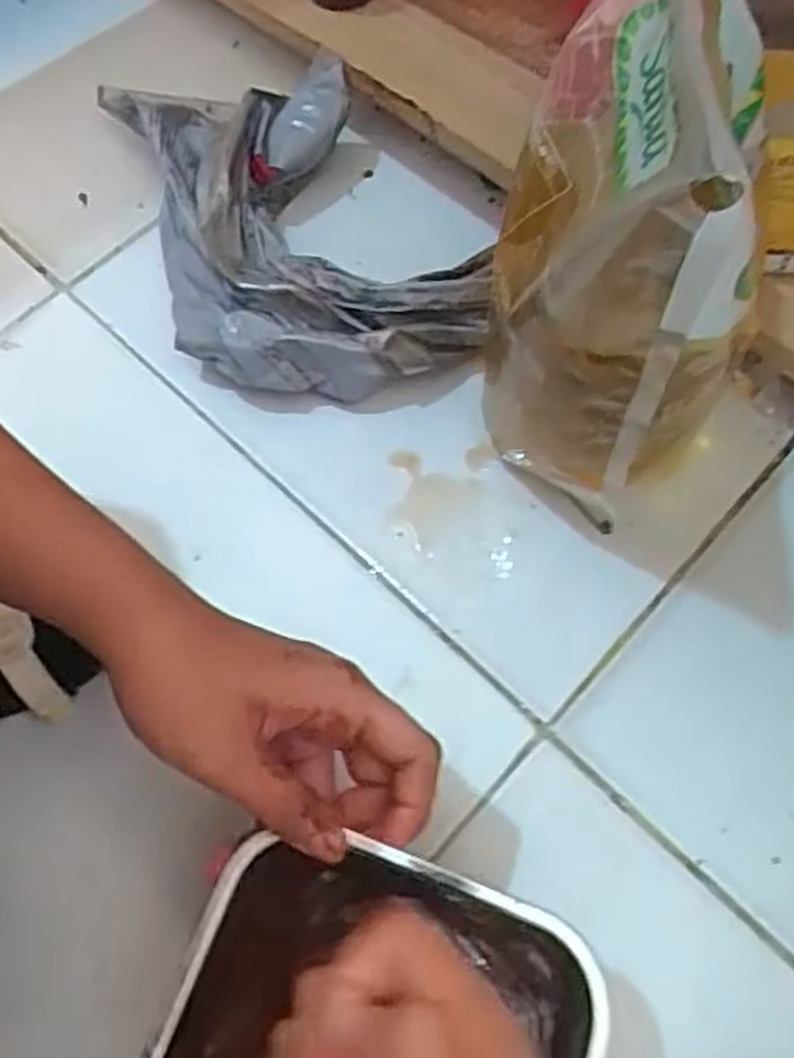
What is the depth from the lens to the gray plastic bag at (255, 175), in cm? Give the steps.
Edge pixels: (97, 90), (482, 345)
Real span parallel to the image plane ≈ 28.7 cm
Span in the image = sqrt((482 - 97)^2 + (345 - 90)^2) = 462 px
Focal length ≈ 880 px
Distance = focal length * real span / span in the image = 880 * 28.7 / 462 = 54.7 cm
